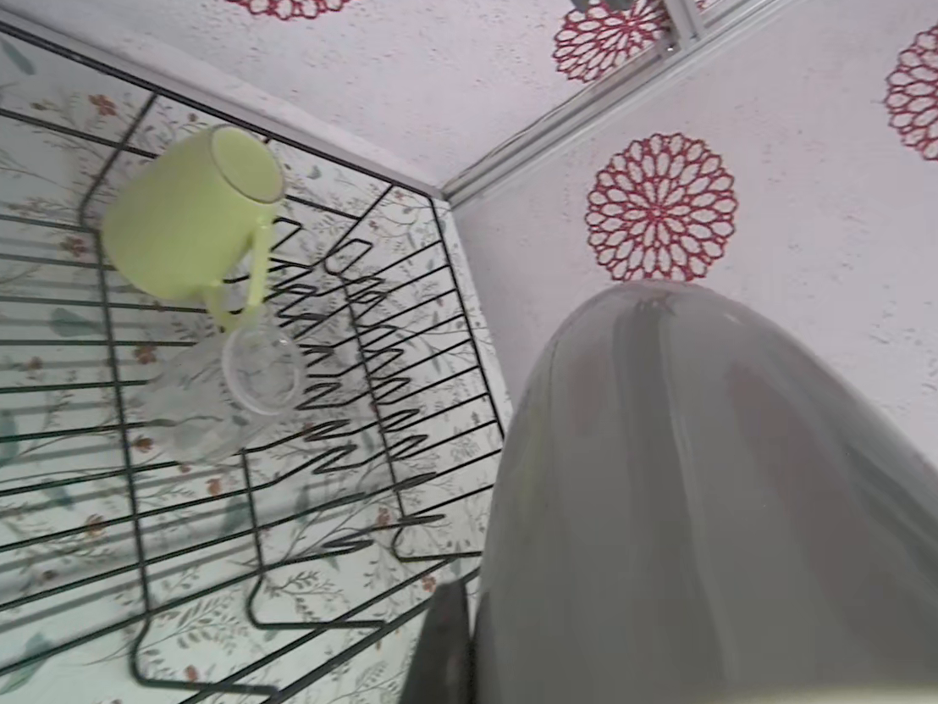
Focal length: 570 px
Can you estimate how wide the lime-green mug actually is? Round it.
A grasp on the lime-green mug requires a jaw opening of about 9 centimetres.
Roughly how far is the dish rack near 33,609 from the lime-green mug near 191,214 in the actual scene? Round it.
The segment joining the dish rack near 33,609 and the lime-green mug near 191,214 has a length of 21 centimetres.
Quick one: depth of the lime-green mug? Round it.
The photo places the lime-green mug at a depth of 34 centimetres.
